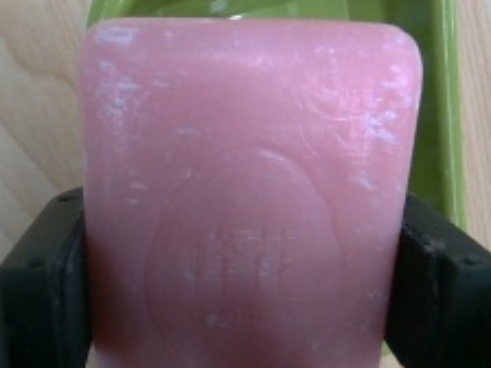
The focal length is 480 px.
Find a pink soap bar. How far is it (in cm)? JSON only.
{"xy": [250, 112], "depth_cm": 7.1}
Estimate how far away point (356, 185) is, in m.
0.074
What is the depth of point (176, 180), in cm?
7.4
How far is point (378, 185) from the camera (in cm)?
7.4
